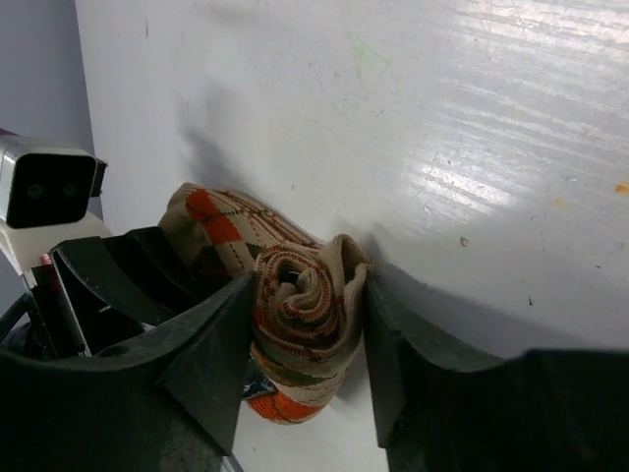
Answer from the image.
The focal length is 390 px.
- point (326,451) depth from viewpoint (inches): 8.3
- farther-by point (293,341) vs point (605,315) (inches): 1.5
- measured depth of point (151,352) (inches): 2.9
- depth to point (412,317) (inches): 3.9
